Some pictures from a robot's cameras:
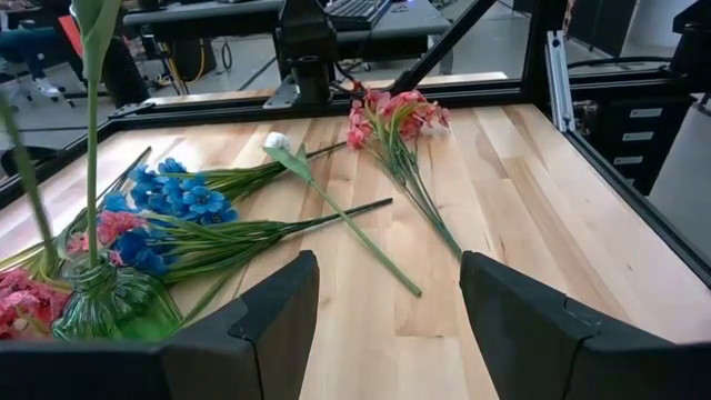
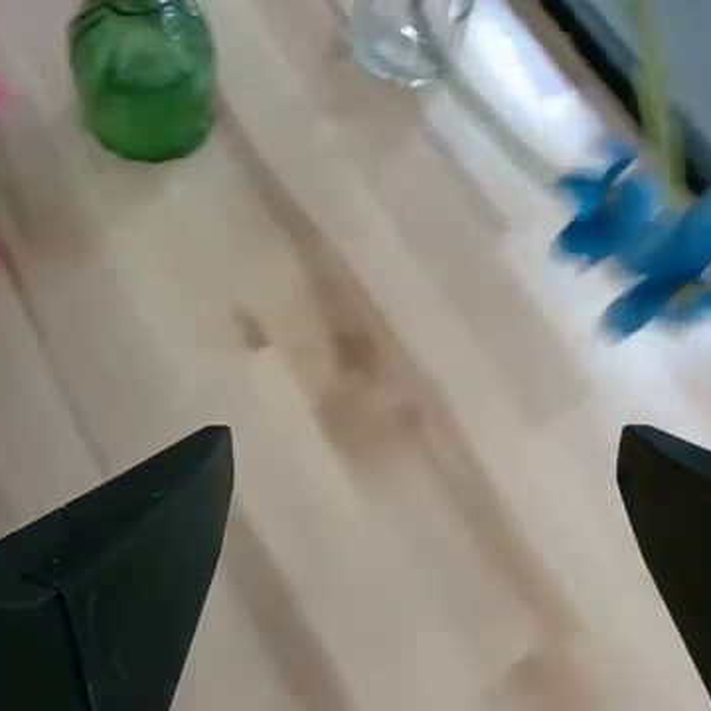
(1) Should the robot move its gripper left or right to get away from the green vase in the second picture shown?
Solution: right
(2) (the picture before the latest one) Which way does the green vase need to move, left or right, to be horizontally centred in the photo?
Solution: right
